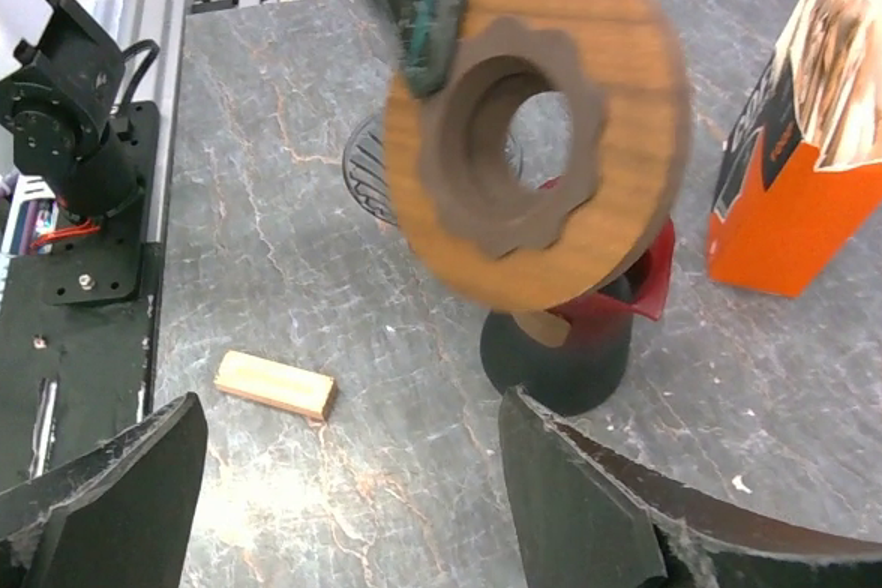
The along-axis distance from the fingertips to the round wooden collar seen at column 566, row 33 works out to 8.8 centimetres.
The lateral offset of the round wooden collar from the gripper fingertips is 5.6 centimetres right.
